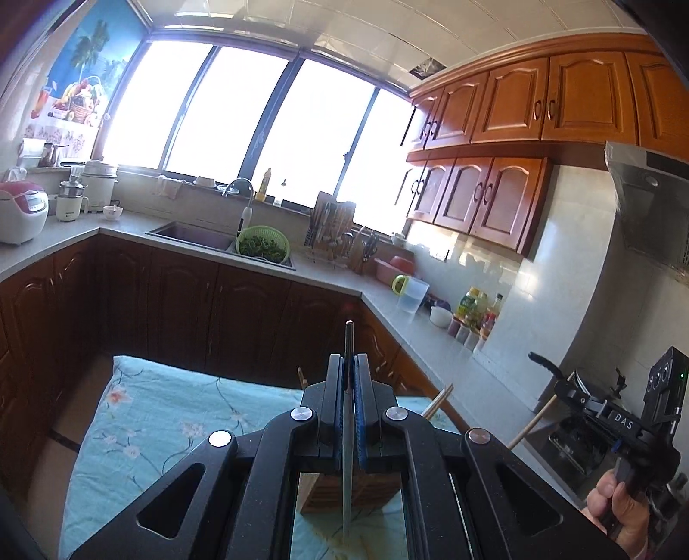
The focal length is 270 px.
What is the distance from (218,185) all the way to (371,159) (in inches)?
43.73

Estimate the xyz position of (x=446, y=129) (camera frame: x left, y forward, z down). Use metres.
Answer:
(-0.527, 1.198, -0.918)

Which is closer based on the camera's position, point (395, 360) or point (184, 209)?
point (395, 360)

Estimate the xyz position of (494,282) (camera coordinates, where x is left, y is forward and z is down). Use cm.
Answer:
(-74.3, 124.2, -7.4)

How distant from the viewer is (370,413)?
81 millimetres

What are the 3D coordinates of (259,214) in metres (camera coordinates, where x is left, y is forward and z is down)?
(0.556, 1.532, -0.506)

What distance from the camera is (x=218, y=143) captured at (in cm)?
143.9

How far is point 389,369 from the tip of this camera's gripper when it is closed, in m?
0.920

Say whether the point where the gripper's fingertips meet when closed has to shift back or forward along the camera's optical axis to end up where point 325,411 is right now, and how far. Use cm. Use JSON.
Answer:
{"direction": "back", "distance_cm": 4.8}

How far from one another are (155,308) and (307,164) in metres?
1.328

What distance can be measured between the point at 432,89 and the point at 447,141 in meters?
0.618

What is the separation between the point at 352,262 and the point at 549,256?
1181 millimetres

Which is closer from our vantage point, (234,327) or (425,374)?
(425,374)

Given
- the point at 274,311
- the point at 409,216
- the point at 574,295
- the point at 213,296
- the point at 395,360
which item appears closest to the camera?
the point at 574,295

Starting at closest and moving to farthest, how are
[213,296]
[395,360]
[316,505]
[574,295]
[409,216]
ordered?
[316,505] < [574,295] < [395,360] < [213,296] < [409,216]

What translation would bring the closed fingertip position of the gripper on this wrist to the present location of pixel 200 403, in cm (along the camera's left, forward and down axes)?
(27.2, 27.3, 15.9)

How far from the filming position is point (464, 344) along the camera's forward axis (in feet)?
3.614

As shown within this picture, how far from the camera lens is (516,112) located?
29.81 inches

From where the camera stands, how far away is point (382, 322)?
111.2 centimetres

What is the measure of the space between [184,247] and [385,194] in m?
1.464

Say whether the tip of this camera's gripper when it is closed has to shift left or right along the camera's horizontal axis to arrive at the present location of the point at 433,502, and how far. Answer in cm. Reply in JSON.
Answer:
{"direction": "right", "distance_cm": 1.9}

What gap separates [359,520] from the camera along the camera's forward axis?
11.82 inches

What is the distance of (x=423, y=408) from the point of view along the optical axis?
64.3cm

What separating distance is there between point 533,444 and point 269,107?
7.136 feet

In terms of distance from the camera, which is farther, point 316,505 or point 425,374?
point 425,374

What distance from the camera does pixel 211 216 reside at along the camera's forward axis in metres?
1.435

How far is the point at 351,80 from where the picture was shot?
1.517m
